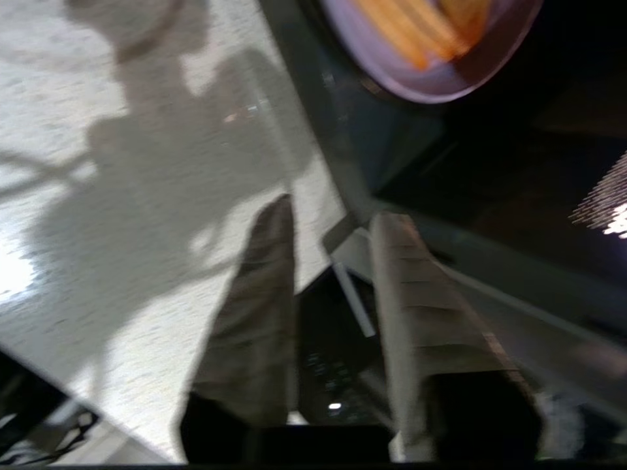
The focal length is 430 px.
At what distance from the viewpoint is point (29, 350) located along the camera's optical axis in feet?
0.801

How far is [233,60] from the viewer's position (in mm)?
259

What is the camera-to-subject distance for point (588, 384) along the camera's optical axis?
0.639ft

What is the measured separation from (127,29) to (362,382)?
379 mm

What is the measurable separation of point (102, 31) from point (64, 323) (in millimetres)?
167

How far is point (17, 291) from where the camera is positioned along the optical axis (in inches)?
9.05

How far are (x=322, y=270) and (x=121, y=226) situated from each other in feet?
0.561

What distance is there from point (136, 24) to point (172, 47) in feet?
0.068

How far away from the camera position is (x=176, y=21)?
234 millimetres

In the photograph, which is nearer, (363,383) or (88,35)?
(88,35)

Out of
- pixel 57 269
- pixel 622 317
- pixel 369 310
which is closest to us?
pixel 622 317

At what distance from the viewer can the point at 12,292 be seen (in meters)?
0.228

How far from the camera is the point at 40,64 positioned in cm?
20.2

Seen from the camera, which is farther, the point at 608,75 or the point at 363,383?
the point at 363,383

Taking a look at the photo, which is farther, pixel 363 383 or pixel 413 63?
pixel 363 383

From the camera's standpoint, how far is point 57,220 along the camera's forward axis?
0.231m

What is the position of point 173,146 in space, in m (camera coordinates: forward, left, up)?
(0.254, 0.084, 0.053)

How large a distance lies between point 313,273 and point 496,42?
0.208m

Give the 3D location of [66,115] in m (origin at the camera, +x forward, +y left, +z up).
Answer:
(0.216, 0.127, 0.062)

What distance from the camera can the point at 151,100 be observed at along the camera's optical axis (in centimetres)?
23.9

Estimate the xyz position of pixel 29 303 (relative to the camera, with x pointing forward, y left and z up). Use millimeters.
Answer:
(235, 161, -39)

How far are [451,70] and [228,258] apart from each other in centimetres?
18.6

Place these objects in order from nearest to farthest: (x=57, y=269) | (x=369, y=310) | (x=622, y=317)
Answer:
(x=622, y=317), (x=57, y=269), (x=369, y=310)
